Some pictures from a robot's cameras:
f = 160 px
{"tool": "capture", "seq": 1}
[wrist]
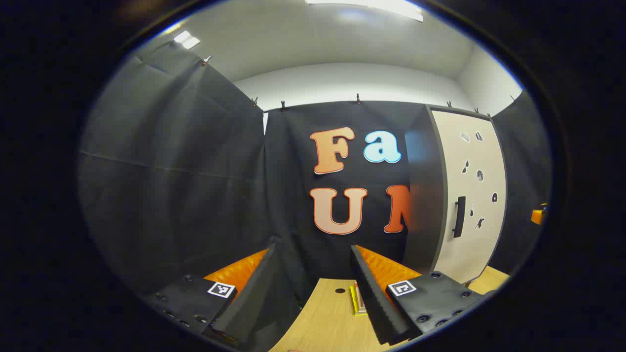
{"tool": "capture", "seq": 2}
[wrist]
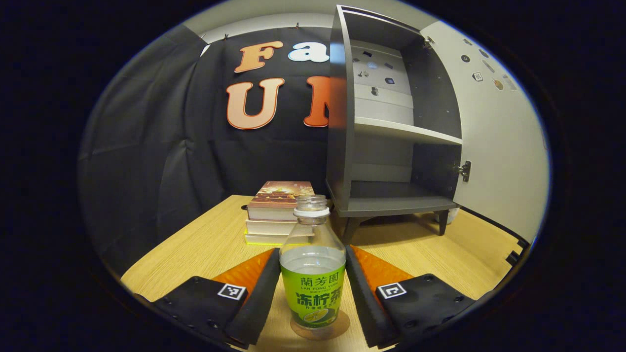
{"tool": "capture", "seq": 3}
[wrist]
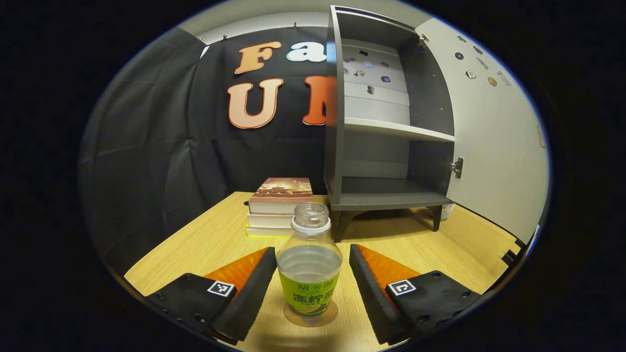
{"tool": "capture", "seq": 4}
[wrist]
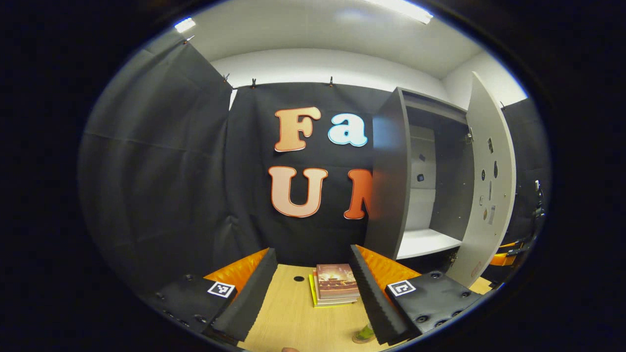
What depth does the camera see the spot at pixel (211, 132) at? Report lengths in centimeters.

About 71.0cm

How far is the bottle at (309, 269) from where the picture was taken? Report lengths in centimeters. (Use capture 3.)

About 11.3cm

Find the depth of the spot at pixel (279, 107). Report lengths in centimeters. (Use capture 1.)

About 114.3cm

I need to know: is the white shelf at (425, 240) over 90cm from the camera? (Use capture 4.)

No

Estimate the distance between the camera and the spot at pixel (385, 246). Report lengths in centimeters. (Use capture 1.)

About 77.2cm

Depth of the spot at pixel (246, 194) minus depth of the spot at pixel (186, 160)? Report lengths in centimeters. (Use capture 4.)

About 35.6cm

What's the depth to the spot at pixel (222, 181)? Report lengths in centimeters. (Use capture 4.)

About 82.3cm

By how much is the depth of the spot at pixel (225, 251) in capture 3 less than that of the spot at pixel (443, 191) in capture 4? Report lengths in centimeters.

28.4cm

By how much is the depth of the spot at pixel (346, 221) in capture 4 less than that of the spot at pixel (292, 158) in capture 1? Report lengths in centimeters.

17.9cm

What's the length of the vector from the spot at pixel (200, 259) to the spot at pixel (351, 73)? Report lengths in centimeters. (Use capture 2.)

About 59.0cm

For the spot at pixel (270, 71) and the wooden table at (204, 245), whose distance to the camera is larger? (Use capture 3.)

The spot at pixel (270, 71)

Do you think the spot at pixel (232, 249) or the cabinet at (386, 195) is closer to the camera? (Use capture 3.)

The spot at pixel (232, 249)

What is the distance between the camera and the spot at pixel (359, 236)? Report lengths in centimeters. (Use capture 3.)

About 40.0cm

